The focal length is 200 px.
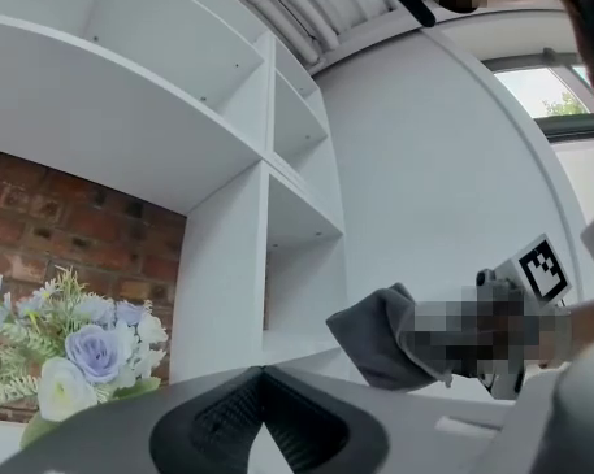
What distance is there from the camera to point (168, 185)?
0.292 metres

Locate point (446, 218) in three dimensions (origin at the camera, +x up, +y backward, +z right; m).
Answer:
(0.081, -0.640, 0.531)

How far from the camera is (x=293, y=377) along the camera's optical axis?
3.22 inches

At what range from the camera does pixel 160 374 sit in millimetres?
291

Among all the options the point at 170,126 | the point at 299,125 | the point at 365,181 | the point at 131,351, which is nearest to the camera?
the point at 131,351

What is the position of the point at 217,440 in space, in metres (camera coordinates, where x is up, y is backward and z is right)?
(-0.079, -0.047, -0.028)

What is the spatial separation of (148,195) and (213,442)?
39.4cm

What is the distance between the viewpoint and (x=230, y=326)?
0.203 meters

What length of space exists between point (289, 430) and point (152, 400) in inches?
2.58

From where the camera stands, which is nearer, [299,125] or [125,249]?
[125,249]

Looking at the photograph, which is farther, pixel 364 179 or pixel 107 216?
pixel 364 179

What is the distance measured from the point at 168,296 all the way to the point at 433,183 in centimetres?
94.2

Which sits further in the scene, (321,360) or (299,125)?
(299,125)

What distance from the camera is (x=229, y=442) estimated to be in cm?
5.3

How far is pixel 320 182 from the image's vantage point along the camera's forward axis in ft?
1.846

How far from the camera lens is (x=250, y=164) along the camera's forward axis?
27.3cm

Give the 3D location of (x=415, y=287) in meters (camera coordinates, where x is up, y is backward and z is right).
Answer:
(-0.160, -0.624, 0.411)

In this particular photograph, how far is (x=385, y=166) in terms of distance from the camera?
83.6 cm

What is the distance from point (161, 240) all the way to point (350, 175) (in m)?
0.818

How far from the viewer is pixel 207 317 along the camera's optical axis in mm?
232

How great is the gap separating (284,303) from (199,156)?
38.9cm

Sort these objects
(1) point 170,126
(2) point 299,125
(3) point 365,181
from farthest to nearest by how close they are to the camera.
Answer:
(3) point 365,181, (2) point 299,125, (1) point 170,126

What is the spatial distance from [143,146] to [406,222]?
0.792 m
